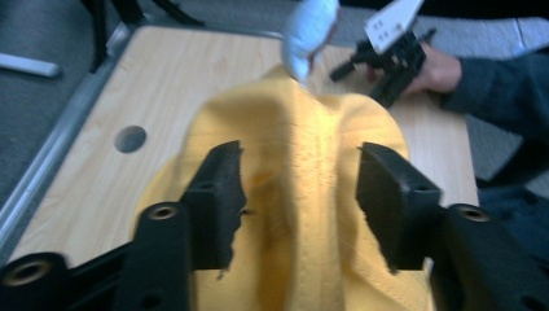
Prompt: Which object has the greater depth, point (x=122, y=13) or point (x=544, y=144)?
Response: Point (x=122, y=13)

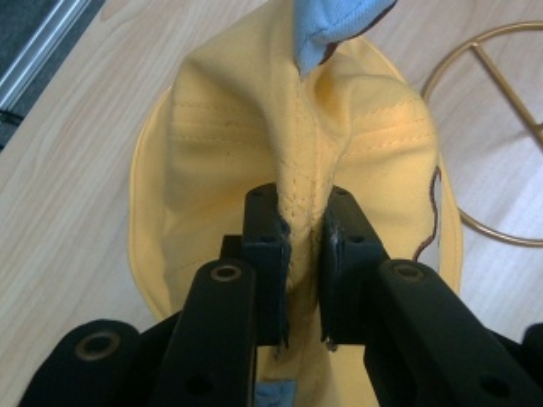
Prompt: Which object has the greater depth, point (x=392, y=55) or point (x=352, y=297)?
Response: Point (x=392, y=55)

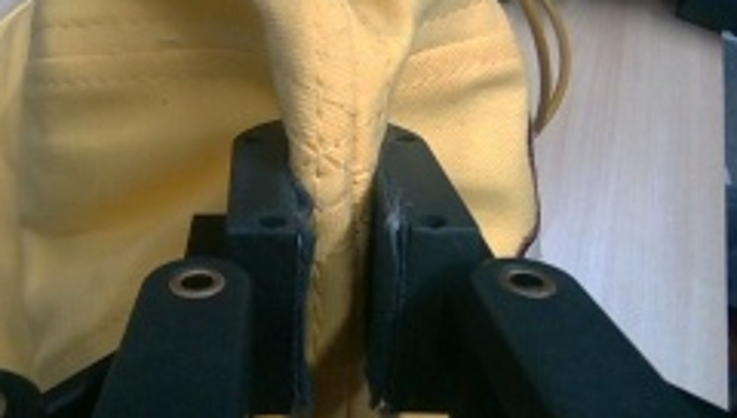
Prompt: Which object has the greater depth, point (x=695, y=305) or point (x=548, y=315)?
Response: Point (x=695, y=305)

